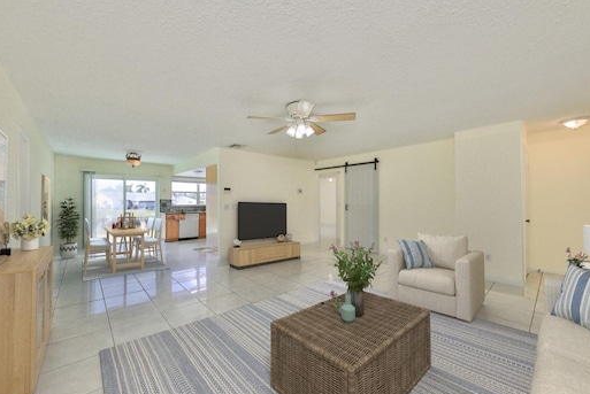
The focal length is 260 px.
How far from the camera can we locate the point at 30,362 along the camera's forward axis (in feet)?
5.40

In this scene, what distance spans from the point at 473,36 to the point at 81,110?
4.25m

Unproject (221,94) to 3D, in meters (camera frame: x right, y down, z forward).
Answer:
(-0.80, -1.11, 2.79)

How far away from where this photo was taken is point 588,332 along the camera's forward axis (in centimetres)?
172

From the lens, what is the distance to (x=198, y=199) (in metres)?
9.29

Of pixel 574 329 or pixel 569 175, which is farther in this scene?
pixel 569 175

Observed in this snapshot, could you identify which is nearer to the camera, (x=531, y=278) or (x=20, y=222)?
(x=20, y=222)

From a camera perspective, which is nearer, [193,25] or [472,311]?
[193,25]

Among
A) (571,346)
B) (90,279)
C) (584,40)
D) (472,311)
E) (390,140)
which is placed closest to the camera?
(571,346)

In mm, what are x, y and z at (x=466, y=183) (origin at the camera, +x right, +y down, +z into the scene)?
(2801, -240, 4402)

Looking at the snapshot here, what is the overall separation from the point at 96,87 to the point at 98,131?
2045 millimetres

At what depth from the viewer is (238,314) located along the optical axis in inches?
117

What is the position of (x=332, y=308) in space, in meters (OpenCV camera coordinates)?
(0.29, 0.86, 2.09)

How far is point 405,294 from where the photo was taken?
10.4 ft

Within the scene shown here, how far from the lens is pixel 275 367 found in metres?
1.80

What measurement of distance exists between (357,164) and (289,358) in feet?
17.9

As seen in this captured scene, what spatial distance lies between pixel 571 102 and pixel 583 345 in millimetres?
2942

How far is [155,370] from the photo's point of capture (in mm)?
1994

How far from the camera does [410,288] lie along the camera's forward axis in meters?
3.13

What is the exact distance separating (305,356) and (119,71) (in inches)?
107

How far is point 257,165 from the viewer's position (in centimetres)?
620

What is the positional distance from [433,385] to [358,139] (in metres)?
3.89

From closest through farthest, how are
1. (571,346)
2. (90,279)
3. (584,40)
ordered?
(571,346) < (584,40) < (90,279)
